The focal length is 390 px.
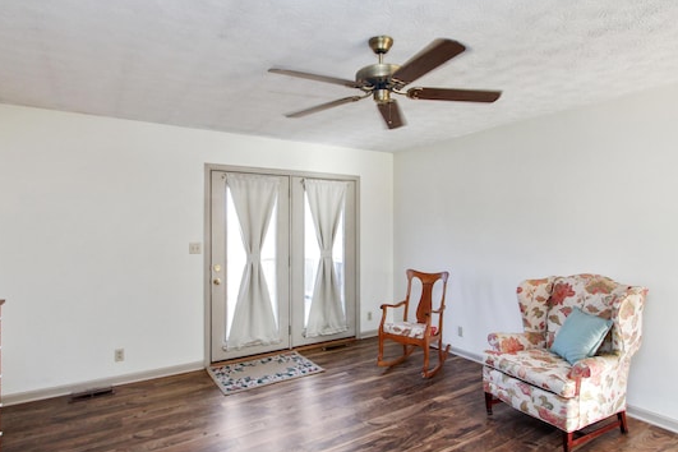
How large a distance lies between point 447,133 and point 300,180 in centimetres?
174

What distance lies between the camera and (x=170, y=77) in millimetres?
2686

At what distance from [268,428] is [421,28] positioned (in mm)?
2769

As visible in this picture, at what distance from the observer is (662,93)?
280 cm

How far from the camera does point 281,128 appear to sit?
400 centimetres

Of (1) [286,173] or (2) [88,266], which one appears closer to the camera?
(2) [88,266]

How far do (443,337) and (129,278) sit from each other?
3412 mm

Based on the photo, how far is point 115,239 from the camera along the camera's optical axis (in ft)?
12.1

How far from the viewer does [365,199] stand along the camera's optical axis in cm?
518

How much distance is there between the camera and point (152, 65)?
250 cm

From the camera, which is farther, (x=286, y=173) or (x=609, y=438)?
(x=286, y=173)

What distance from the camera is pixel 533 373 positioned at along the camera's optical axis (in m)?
2.58

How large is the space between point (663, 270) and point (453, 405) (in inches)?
73.5

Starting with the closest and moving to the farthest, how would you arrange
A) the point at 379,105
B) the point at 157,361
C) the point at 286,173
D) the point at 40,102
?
the point at 379,105
the point at 40,102
the point at 157,361
the point at 286,173

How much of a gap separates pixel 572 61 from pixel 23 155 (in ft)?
13.6

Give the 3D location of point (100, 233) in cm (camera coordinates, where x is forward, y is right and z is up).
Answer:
(362, -215, -7)

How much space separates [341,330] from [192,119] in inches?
117

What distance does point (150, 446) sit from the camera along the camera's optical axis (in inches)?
103

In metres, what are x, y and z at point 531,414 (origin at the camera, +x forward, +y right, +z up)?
(2.59, 1.32, -1.29)

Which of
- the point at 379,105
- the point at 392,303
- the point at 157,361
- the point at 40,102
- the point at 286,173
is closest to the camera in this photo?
the point at 379,105

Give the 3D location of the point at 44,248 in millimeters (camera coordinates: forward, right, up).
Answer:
(3408, -2490, -195)

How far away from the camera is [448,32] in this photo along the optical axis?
2021 millimetres

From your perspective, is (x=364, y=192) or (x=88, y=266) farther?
(x=364, y=192)
